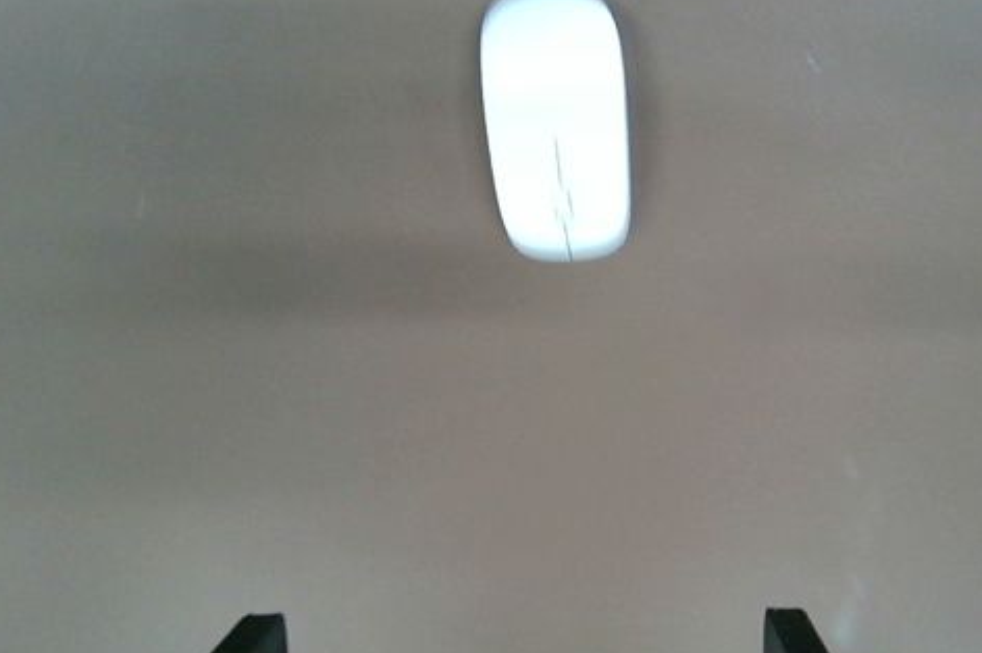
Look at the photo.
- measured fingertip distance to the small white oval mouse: 223 millimetres.
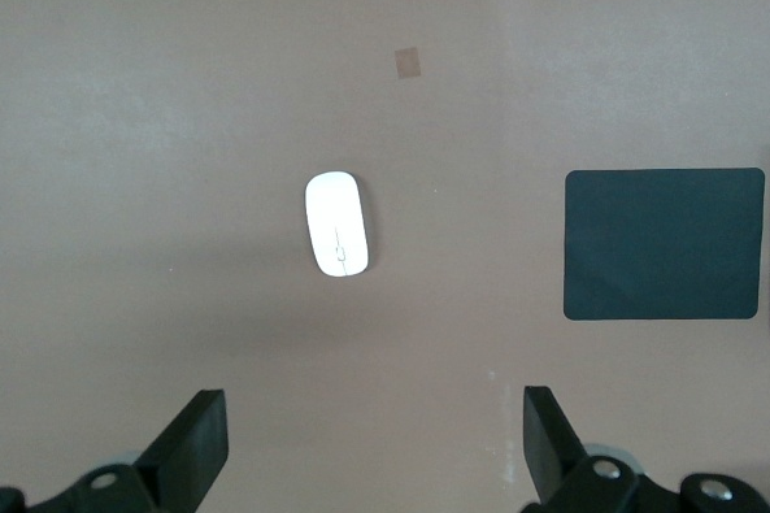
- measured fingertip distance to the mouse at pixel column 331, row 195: 376 millimetres.
